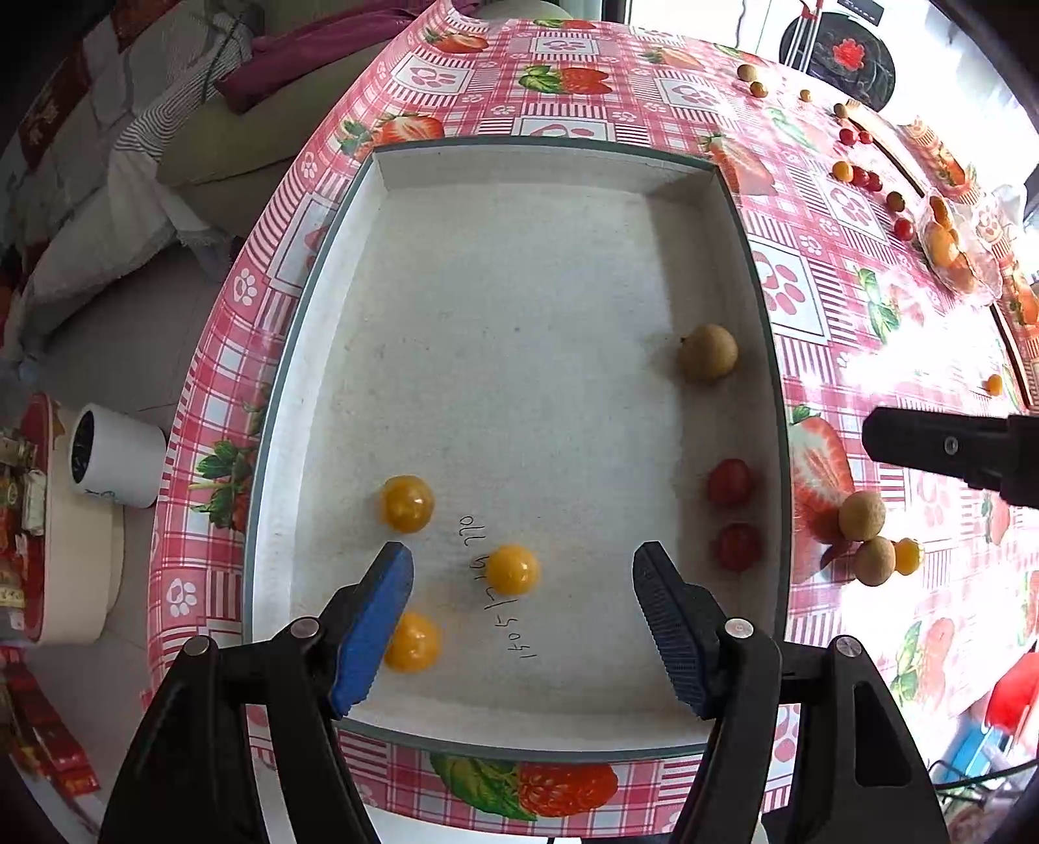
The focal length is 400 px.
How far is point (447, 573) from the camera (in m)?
0.15
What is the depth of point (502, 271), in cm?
18.9
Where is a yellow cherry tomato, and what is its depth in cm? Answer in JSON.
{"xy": [406, 502], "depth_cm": 14.3}
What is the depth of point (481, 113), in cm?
23.9
